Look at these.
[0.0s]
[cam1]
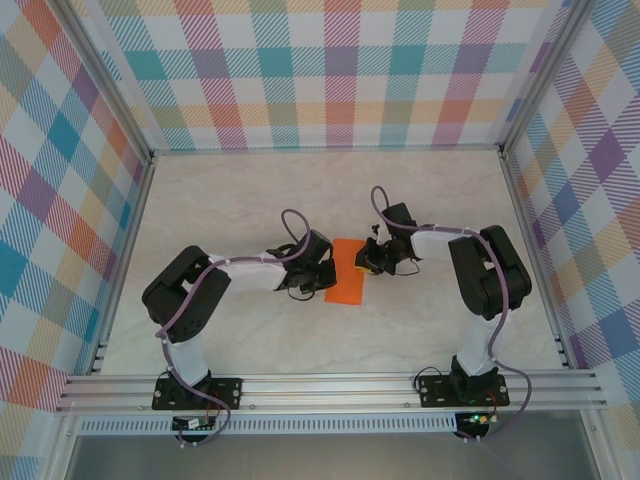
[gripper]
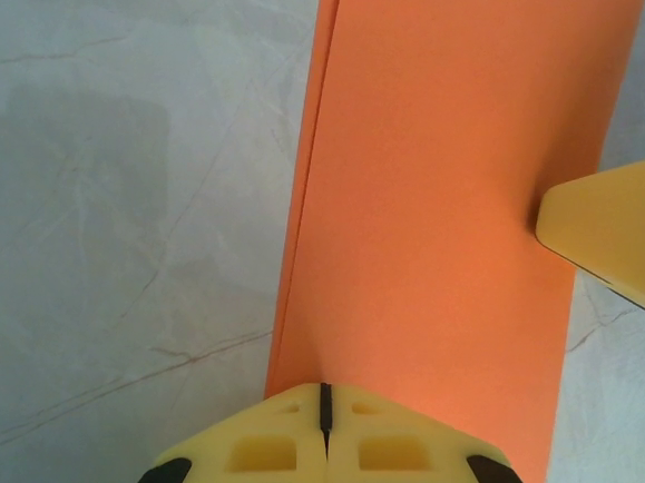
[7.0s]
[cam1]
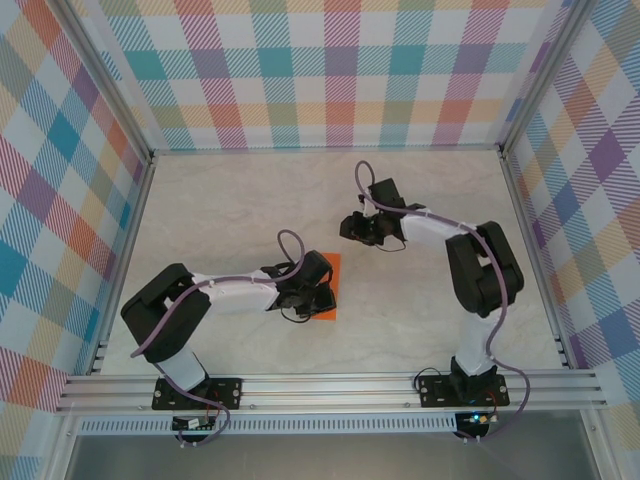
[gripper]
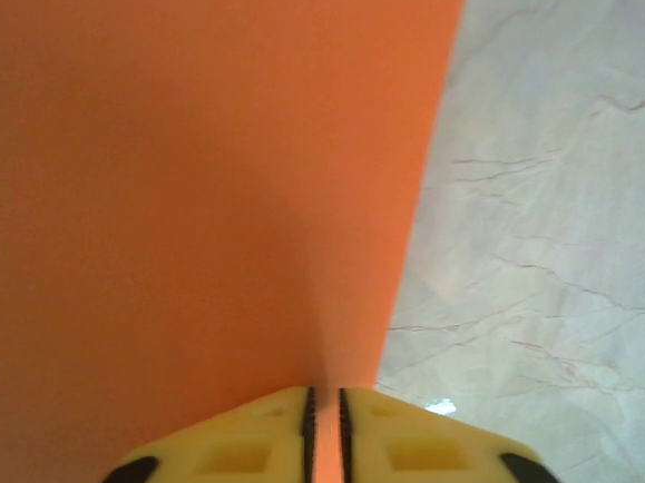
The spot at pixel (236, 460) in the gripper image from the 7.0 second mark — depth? The spot at pixel (236, 460) in the gripper image from the 7.0 second mark lies at roughly 71 millimeters from the camera.
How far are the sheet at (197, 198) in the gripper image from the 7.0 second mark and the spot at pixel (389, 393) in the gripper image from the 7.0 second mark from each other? The distance of the sheet at (197, 198) in the gripper image from the 7.0 second mark from the spot at pixel (389, 393) in the gripper image from the 7.0 second mark is about 72 millimeters.
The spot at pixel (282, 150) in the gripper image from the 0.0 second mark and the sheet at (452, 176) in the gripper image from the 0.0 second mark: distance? The spot at pixel (282, 150) in the gripper image from the 0.0 second mark and the sheet at (452, 176) in the gripper image from the 0.0 second mark sit about 44 millimeters from each other.
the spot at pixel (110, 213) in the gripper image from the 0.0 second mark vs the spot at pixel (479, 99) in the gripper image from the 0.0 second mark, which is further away Of the spot at pixel (110, 213) in the gripper image from the 0.0 second mark and the spot at pixel (479, 99) in the gripper image from the 0.0 second mark, the one with the larger depth is the spot at pixel (479, 99) in the gripper image from the 0.0 second mark.
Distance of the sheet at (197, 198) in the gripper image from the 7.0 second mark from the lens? The sheet at (197, 198) in the gripper image from the 7.0 second mark has a depth from the camera of 75 millimeters.
